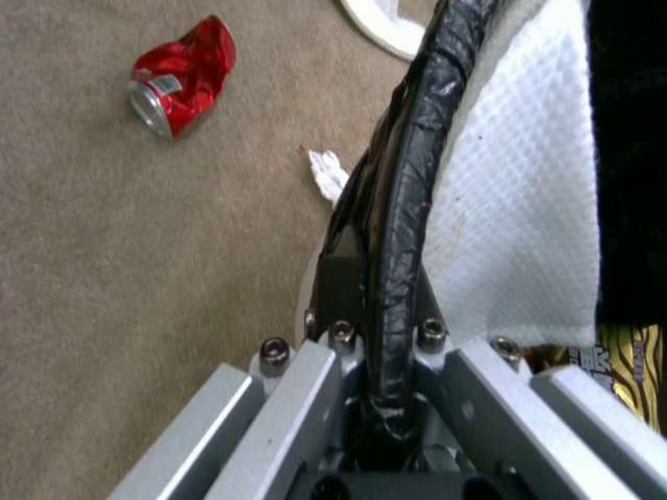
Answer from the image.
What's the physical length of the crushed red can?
12.9 cm
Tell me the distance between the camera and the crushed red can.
36.0 cm
